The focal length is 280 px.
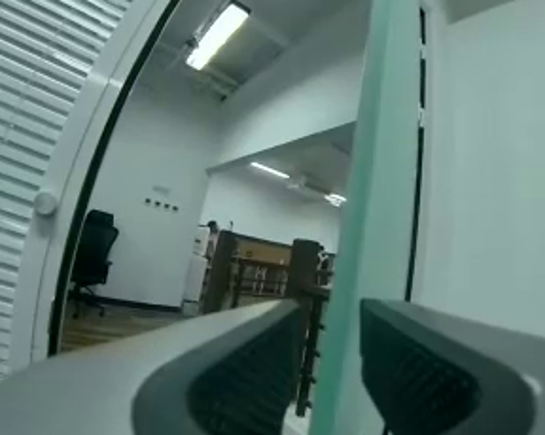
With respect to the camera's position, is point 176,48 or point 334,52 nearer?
point 334,52

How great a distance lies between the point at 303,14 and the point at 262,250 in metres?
2.405

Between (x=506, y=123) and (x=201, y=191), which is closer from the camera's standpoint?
(x=506, y=123)

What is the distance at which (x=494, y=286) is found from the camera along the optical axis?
2.405ft

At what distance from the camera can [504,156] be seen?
2.480 ft

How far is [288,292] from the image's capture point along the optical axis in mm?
1602

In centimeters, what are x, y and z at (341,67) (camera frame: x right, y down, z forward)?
(42.8, -98.2, 165.1)

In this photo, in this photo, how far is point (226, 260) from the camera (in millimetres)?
2639

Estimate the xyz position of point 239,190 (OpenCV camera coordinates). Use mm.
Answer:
(-423, -341, 3648)

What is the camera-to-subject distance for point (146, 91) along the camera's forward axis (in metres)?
2.978

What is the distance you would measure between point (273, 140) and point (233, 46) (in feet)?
4.457

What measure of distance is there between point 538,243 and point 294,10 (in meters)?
2.488

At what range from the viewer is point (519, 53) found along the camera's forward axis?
0.709 meters

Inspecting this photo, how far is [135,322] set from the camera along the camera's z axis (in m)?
2.755

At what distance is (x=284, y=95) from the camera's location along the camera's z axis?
7.117 feet

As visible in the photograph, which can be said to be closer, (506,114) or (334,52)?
(506,114)

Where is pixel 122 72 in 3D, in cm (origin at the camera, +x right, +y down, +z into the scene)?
(-22.7, -19.9, 37.0)

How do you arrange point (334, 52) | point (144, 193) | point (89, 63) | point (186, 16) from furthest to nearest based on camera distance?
point (144, 193), point (186, 16), point (334, 52), point (89, 63)

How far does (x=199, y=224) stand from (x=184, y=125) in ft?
3.828

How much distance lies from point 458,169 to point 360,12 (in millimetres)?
1468

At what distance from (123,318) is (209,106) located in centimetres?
251.7

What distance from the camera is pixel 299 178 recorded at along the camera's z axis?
4107 millimetres

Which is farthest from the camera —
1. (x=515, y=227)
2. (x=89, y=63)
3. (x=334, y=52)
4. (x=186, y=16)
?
(x=186, y=16)
